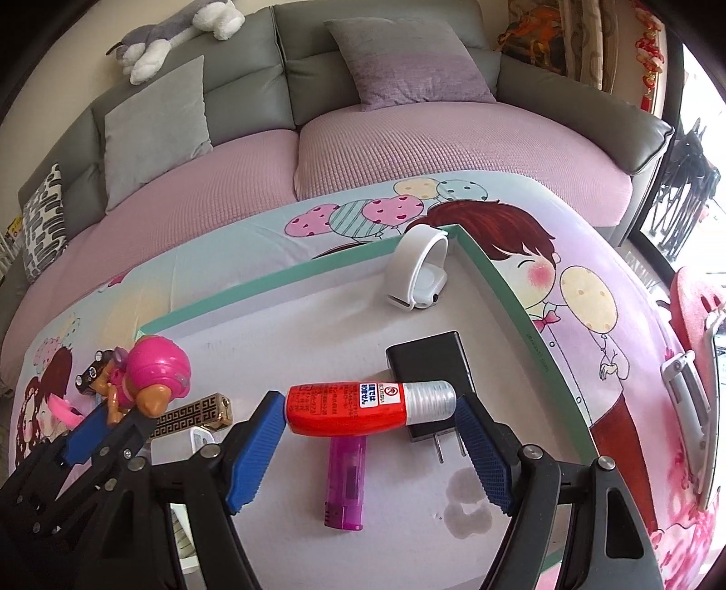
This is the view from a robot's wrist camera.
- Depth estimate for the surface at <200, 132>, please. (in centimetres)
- Estimated at 53.5 centimeters.
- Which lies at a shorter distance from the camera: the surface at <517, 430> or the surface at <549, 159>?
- The surface at <517, 430>, I think.
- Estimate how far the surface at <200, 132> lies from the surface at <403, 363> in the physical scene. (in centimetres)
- Just about 82.4 centimeters.
